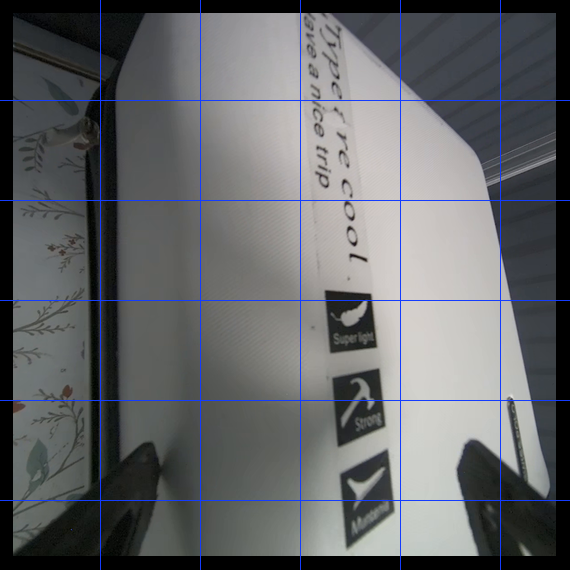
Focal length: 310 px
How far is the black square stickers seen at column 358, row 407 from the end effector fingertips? Around 2.6 centimetres.
